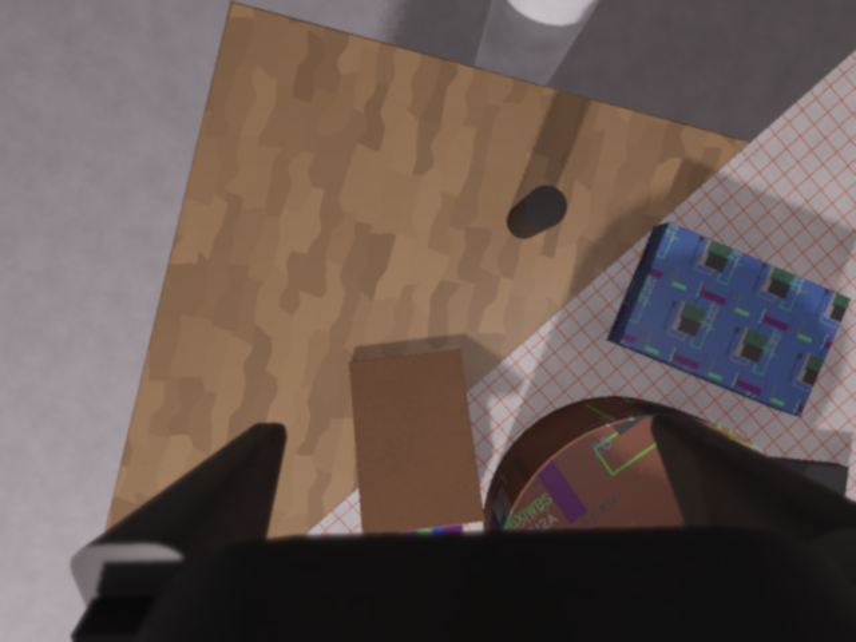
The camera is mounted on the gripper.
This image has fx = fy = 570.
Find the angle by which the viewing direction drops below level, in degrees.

Approximately 87°.

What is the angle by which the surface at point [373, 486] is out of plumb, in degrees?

Approximately 68°.

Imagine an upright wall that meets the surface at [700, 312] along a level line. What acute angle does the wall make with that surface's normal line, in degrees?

Approximately 0°.

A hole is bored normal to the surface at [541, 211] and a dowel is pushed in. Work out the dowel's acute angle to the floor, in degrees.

Approximately 90°.

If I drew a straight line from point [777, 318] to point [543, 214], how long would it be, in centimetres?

Approximately 20.7 cm.

